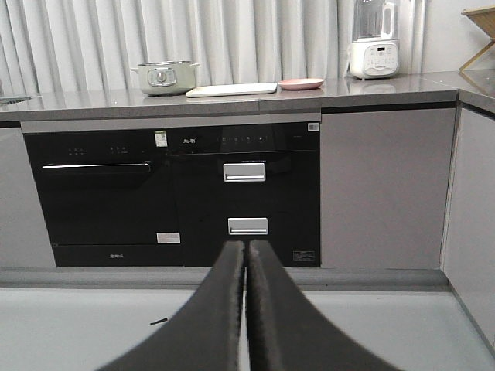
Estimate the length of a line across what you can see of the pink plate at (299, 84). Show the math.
Actual size ~ 17.4 cm
Opposite edges: (280, 85), (322, 83)
Size in the image = sqrt((322 - 280)**2 + (85 - 83)**2) = 42 px
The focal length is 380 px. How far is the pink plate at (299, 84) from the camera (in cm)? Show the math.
Distance from the camera = focal length * actual size / size in the image = 380 * 17.4 / 42 = 157.4 cm
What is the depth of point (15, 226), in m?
1.71
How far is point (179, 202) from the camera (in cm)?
158.5
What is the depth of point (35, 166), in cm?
159.4
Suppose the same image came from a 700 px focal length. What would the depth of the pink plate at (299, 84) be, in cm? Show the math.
Distance from the camera = focal length * actual size / size in the image = 700 * 17.4 / 42 = 290.0 cm
